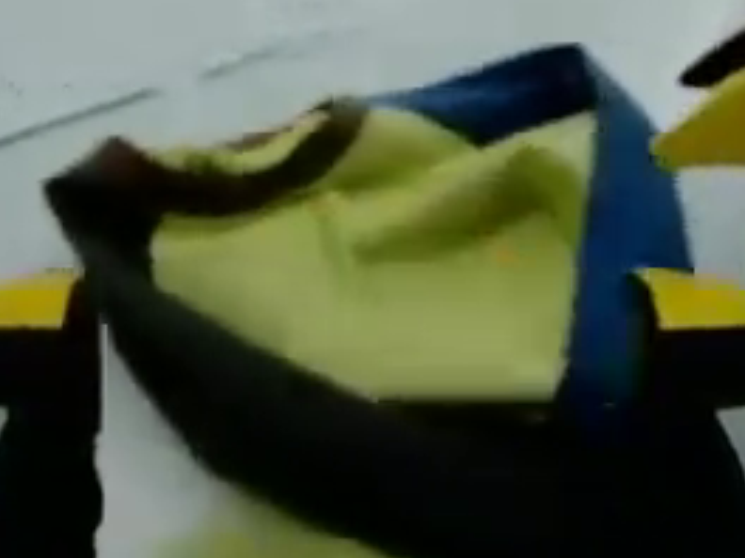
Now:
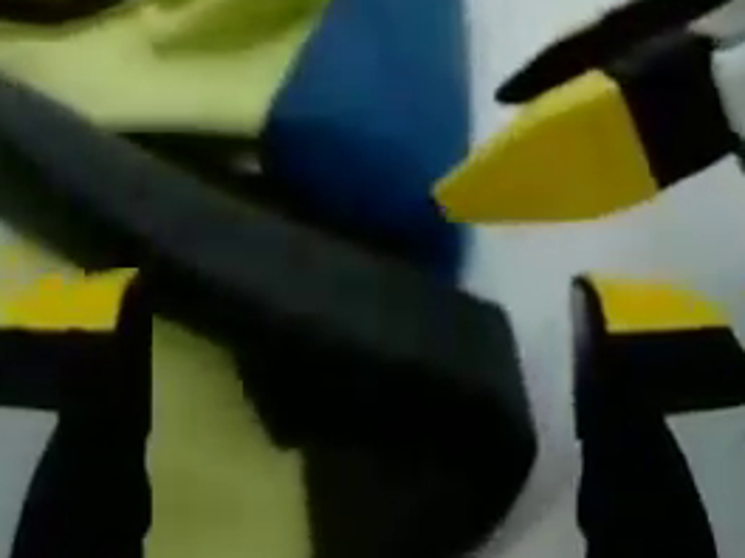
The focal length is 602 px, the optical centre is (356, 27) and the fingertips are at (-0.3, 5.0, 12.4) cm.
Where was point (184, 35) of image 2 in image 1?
[395, 240]
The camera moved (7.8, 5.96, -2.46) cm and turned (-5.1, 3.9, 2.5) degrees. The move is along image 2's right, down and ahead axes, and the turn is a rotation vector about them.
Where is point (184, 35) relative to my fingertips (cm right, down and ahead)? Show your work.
In image 1: (395, 240)
Lens distortion: small
Without the rotation = (395, 240) rotated by (5.1, -3.9, -2.5) degrees = (361, 180)
Shift in x = 361 - 184 = 177 px
Pixels from centre = 361 - 356 = 5 px
Depth = (focal length × move right - pixels from centre × move ahead) / shift = (602 × 7.8 - 5 × (-2.46)) / 177 = (4695.6 - (-12.3)) / 177 = 4707.9 / 177 = 26.6 cm
Right of the camera ≈ -7.8 cm
Down from the camera ≈ 0.3 cm
Offset = (right, down, depth) - fingertips = (-7.8, 0.3, 26.6) - (-0.3, 5.0, 12.4) = (-7.5, -4.7, 14.2) cm
Between the fingers? no
